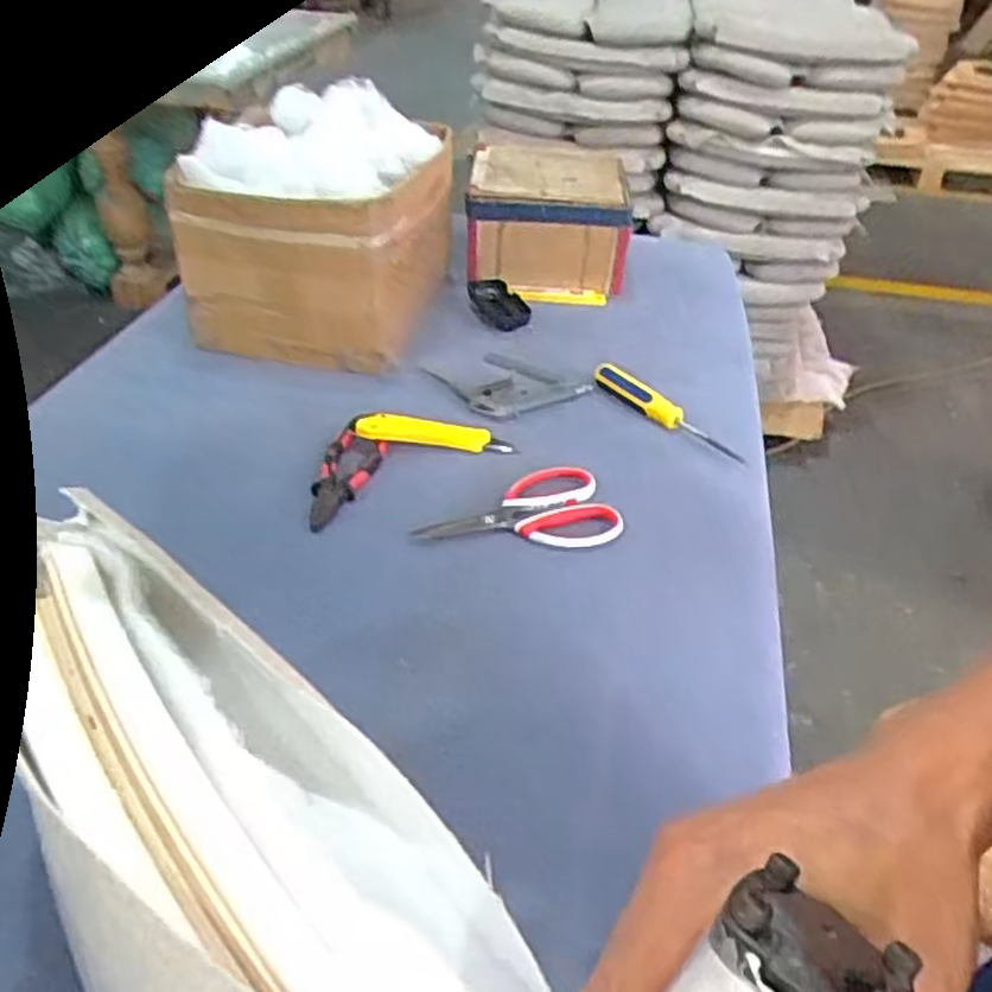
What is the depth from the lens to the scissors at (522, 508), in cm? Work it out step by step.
Edge pixels: (414, 529), (624, 528)
Actual span parallel to the image plane ≈ 19.0 cm
Span in pixels = √((624 - 414)² + (529 - 528)²) = 210 px
Focal length ≈ 870 px
Depth = focal length × actual span / span in pixels = 870 × 19.0 / 210 = 78.7 cm
